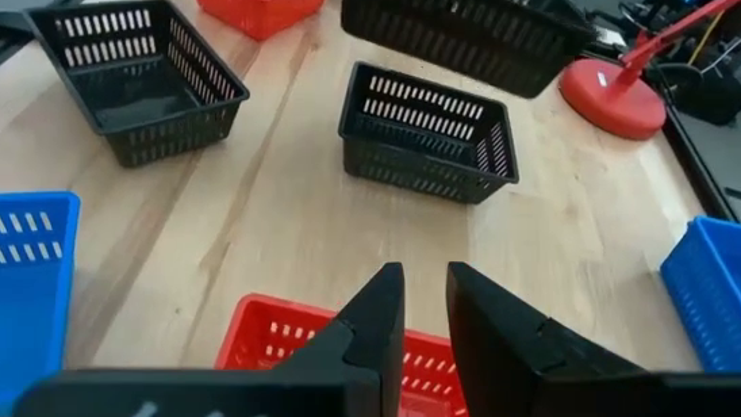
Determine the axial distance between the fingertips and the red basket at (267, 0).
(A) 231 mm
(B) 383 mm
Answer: (B) 383 mm
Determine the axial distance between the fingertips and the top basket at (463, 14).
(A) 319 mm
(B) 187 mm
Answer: (B) 187 mm
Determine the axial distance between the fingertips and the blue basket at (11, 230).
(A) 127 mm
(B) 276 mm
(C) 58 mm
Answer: (A) 127 mm
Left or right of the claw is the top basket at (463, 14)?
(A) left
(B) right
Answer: (B) right
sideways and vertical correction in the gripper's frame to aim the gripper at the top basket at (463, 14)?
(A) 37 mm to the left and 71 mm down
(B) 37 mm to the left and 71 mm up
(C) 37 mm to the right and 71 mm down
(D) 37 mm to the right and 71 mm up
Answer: (D) 37 mm to the right and 71 mm up
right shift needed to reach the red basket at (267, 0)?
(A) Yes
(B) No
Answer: (B) No
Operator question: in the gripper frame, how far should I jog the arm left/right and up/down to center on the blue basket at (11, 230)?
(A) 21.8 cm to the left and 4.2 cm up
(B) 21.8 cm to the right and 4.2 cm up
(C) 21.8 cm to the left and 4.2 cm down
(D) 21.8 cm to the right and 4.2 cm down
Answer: (C) 21.8 cm to the left and 4.2 cm down
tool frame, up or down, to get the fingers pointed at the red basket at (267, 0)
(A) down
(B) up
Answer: (B) up
